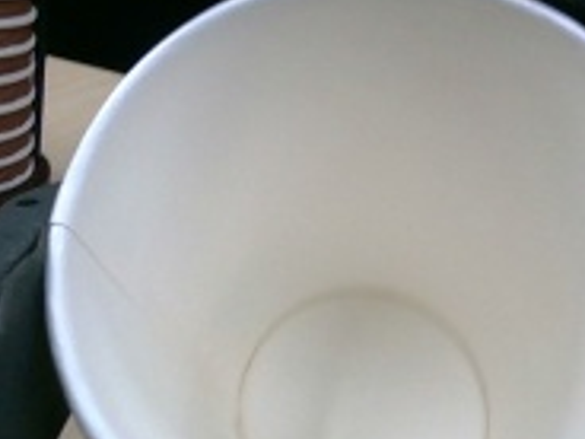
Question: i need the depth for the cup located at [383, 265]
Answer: ~132 mm

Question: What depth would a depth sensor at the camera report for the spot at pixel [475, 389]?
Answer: ~125 mm

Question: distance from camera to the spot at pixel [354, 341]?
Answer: ~136 mm

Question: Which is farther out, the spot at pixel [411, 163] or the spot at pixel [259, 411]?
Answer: the spot at pixel [259, 411]

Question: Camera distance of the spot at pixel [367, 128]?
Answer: ~107 mm

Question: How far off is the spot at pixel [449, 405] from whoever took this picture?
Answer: ~127 mm

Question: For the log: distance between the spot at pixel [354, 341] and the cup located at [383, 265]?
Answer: ~16 mm

